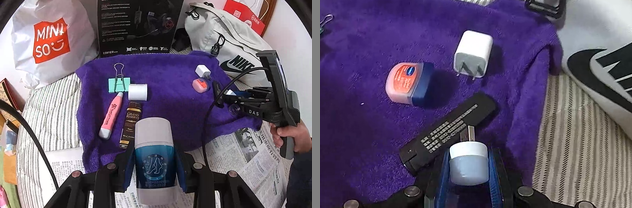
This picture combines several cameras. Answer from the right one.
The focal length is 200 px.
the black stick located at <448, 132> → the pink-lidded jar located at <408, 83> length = 5cm.
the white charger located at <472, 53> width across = 3cm.
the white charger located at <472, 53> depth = 15cm.
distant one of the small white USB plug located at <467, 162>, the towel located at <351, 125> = The towel.
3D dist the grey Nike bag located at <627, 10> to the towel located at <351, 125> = 23cm.
